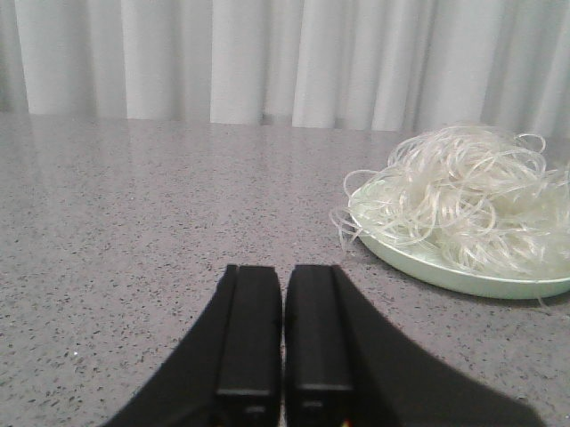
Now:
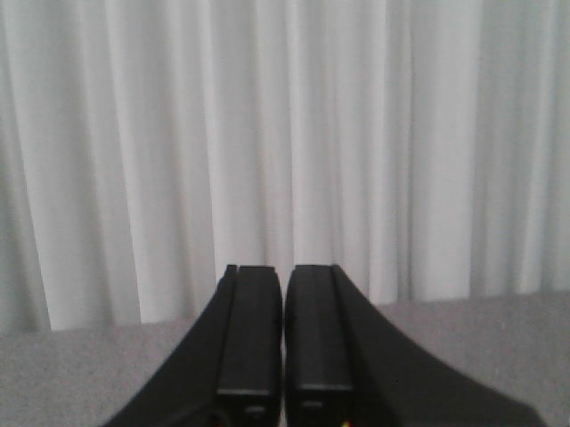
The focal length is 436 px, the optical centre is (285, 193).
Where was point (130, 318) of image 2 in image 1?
[115, 112]
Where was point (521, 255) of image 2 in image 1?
[540, 92]
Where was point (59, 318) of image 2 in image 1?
[38, 100]
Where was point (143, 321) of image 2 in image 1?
[130, 116]
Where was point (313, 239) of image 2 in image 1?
[321, 44]
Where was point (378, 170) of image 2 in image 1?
out of view
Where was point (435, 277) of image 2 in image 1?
[446, 106]
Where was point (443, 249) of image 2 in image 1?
[459, 74]
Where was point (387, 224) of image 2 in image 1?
[405, 33]
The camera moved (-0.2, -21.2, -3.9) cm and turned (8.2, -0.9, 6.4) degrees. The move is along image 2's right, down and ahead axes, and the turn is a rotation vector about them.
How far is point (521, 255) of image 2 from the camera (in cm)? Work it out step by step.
Match in image 1: (540, 92)
Lens distortion: small
With the camera's turn undone = (540, 92) rotated by (-8.2, 0.9, -6.4) degrees = (533, 128)
Parallax in y = 128 − 255 = -127 px
Pixels from centre = 128 − 193 = -65 px
Depth = (focal length × move down − pixels from centre × move ahead) ÷ parallax = (436 × (-21.2) − (-65) × (-3.9)) ÷ (-127) = (-9243.2 − 253.5) ÷ (-127) = -9496.7 ÷ (-127) = 74.8 cm
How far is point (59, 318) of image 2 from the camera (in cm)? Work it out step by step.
Match in image 1: (38, 100)
Lens distortion: small
With the camera's turn undone = (38, 100) rotated by (-8.2, 0.9, -6.4) degrees = (46, 191)
Parallax in y = 191 − 318 = -127 px
Pixels from centre = 191 − 193 = -2 px
Depth = (focal length × move down − pixels from centre × move ahead) ÷ parallax = (436 × (-21.2) − (-2) × (-3.9)) ÷ (-127) = (-9243.2 − 7.8) ÷ (-127) = -9251 ÷ (-127) = 72.8 cm
